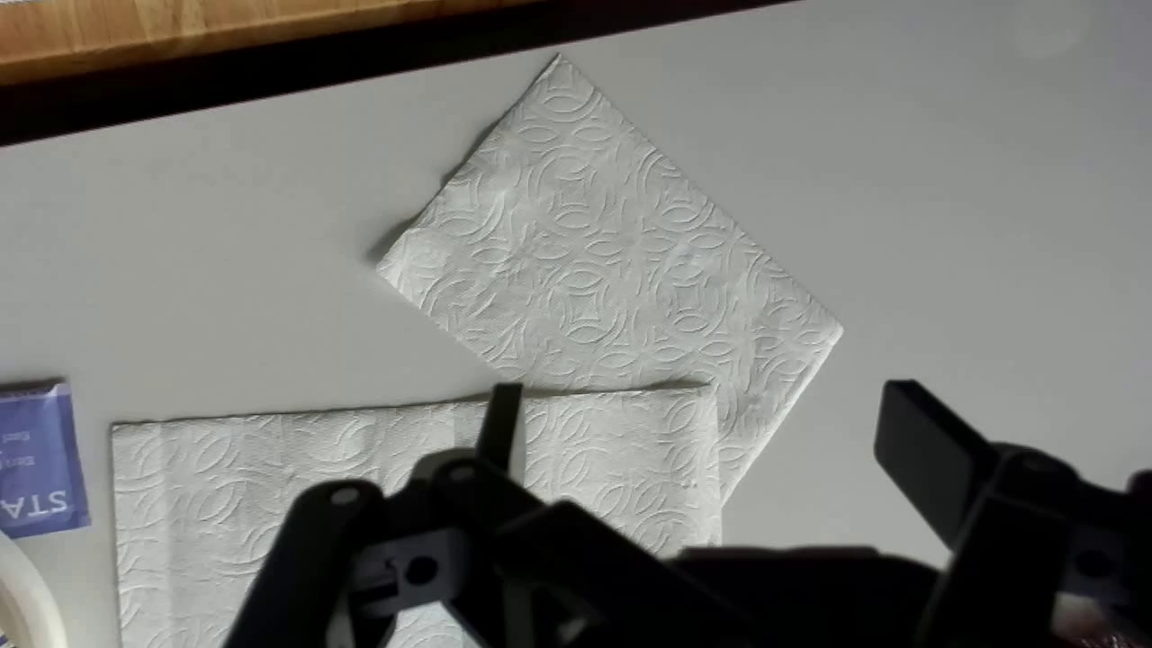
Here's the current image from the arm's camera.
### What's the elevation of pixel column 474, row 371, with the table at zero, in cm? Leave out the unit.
0.0

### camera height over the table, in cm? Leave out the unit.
40.9

